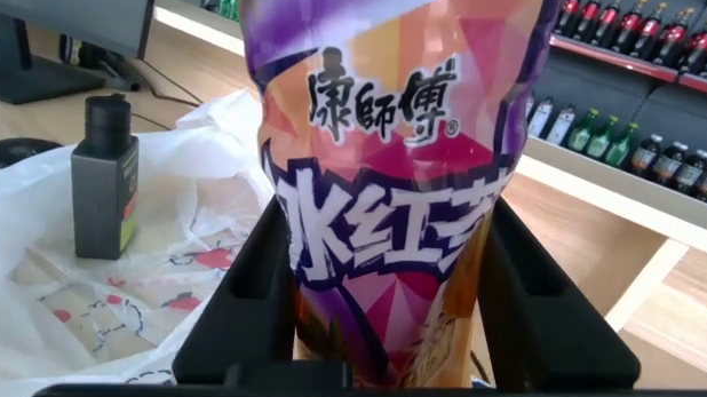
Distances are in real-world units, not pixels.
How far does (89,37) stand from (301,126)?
25.95 inches

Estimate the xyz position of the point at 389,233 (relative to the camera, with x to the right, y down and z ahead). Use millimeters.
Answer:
(7, 7, 73)

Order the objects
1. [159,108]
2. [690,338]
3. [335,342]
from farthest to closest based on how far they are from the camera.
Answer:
[159,108], [690,338], [335,342]

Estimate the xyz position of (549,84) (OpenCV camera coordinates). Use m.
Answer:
(0.919, -0.535, 1.729)

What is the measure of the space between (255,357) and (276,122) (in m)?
0.04

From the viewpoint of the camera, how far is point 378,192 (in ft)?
0.23

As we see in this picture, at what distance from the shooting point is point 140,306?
0.974 ft

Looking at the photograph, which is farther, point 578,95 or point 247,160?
point 578,95

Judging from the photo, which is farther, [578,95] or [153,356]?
[578,95]

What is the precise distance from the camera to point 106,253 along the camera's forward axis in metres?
0.33

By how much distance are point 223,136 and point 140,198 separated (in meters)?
0.10

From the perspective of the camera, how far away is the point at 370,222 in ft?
0.24

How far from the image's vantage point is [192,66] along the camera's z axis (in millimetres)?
673

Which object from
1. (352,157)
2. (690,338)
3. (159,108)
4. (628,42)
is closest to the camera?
(352,157)

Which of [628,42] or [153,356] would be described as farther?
[628,42]

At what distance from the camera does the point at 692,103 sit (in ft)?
4.89

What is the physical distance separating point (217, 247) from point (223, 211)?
5.9 cm

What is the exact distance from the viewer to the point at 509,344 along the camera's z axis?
0.268 feet

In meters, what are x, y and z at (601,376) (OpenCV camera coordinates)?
(0.043, 0.031, 0.064)

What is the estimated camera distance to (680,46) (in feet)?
4.57

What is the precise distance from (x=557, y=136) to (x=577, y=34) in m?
0.42

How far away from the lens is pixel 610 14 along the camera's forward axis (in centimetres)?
144.0

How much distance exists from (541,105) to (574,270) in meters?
1.38
